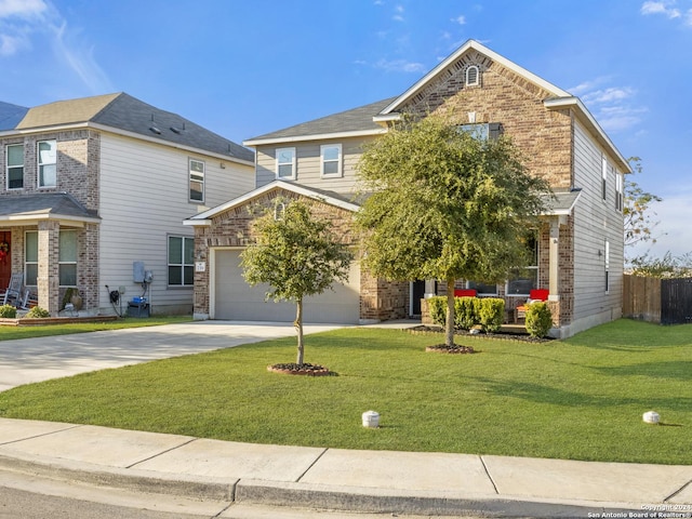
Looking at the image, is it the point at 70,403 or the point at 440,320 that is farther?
the point at 440,320

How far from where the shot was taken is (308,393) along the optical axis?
8547 mm

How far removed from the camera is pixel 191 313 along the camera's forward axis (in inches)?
985

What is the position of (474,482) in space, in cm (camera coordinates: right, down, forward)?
(106, 184, 527)

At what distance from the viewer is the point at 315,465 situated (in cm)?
569

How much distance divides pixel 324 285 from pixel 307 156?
1273 centimetres

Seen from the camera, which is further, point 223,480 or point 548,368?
point 548,368

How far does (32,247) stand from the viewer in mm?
22703

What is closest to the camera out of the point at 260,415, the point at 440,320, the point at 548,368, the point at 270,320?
the point at 260,415

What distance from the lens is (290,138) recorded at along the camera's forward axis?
22.2 m

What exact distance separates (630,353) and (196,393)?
9.64 meters

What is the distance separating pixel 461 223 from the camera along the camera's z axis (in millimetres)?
12570

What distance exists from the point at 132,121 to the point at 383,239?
13691 mm

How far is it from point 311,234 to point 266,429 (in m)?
4.05

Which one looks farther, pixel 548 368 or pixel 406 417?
pixel 548 368

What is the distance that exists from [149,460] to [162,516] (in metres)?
1.05

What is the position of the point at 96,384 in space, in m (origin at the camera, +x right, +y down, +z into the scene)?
(-3.58, 1.79, 9.17)

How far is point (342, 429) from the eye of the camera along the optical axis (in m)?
6.80

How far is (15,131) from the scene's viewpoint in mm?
22328

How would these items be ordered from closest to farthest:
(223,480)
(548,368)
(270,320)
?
(223,480), (548,368), (270,320)

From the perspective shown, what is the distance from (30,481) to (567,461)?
485cm

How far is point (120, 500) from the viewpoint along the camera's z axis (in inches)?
208

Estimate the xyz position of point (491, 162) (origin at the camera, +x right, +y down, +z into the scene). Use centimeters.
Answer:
(294, -196, 1293)
